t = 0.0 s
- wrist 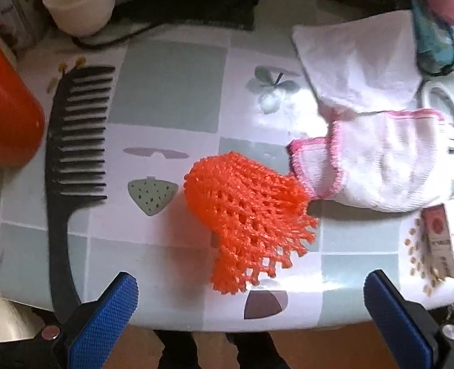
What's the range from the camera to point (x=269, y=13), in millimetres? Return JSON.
{"answer_mm": 271}
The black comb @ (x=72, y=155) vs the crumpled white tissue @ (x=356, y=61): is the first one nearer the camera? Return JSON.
{"answer": true}
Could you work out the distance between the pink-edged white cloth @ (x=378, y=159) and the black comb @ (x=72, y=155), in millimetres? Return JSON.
{"answer_mm": 286}
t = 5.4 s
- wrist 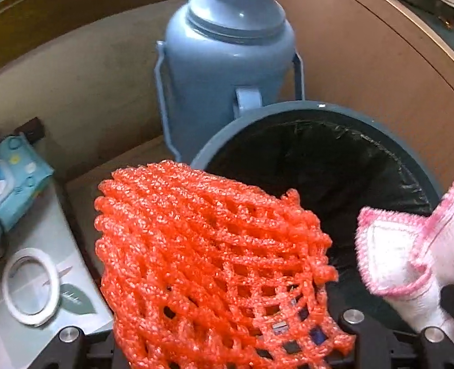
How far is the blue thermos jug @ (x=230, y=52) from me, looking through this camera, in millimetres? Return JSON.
{"answer_mm": 240}
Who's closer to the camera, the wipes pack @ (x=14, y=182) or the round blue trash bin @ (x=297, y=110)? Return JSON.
{"answer": "round blue trash bin"}
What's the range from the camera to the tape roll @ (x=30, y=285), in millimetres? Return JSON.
{"answer_mm": 287}
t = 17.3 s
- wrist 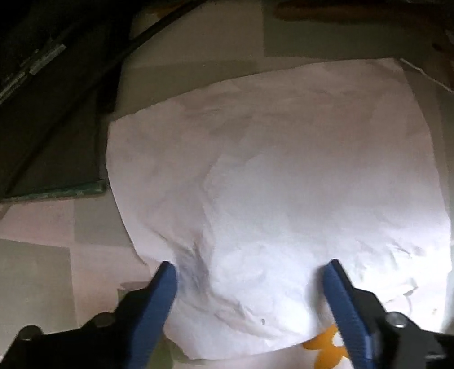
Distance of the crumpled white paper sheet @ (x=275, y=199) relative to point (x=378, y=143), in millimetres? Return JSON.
{"answer_mm": 60}
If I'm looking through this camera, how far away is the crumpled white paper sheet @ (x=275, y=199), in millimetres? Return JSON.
{"answer_mm": 122}
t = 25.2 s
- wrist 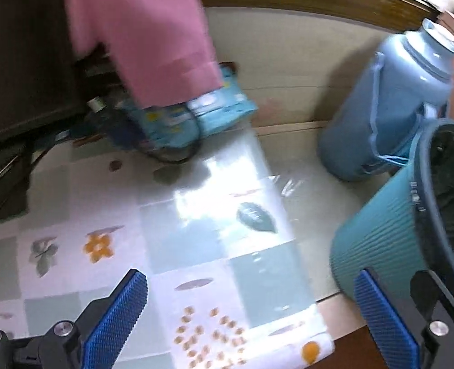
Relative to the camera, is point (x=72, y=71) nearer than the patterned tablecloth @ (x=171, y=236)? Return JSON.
{"answer": true}
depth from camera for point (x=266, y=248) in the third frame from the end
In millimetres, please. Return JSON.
{"answer_mm": 91}
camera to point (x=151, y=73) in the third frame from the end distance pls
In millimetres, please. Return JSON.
{"answer_mm": 451}
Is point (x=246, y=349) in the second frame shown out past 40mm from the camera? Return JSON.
{"answer": true}
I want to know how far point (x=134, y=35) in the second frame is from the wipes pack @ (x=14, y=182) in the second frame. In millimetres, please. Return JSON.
{"answer_mm": 271}
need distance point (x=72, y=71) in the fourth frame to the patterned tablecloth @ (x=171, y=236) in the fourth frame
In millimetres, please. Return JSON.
{"answer_mm": 245}
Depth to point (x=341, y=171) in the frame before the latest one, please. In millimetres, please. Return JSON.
{"answer_mm": 121}
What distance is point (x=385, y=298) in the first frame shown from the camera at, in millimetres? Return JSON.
{"answer_mm": 86}
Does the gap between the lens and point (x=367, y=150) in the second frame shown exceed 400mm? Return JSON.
{"answer": false}
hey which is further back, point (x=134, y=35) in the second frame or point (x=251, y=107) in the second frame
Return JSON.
{"answer": "point (x=134, y=35) in the second frame"}
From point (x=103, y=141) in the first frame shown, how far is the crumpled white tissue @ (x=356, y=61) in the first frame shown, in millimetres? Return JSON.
{"answer_mm": 284}
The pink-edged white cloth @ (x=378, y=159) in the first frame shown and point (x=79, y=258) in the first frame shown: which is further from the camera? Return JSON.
{"answer": "pink-edged white cloth @ (x=378, y=159) in the first frame shown"}
